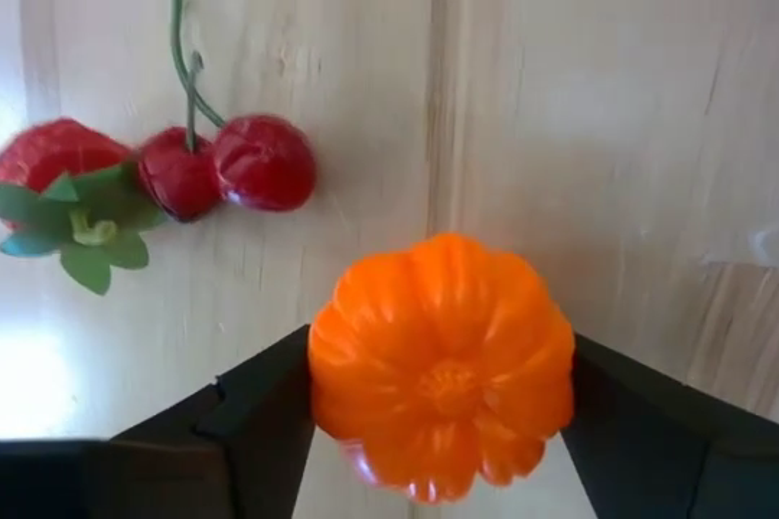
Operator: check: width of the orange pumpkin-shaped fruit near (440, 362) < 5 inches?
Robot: Yes.
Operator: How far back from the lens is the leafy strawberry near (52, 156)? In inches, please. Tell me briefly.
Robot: I'd estimate 4.1 inches.
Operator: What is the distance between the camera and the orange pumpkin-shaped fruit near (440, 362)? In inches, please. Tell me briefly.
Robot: The camera is 3.4 inches from the orange pumpkin-shaped fruit near (440, 362).
